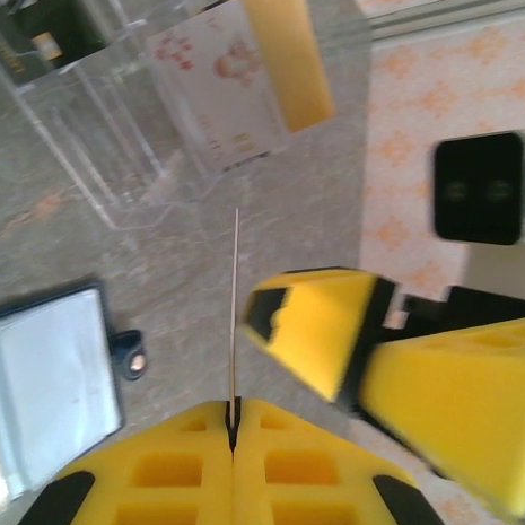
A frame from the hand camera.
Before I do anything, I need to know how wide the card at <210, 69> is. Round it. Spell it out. Six centimetres
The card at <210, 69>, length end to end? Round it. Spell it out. Eight centimetres
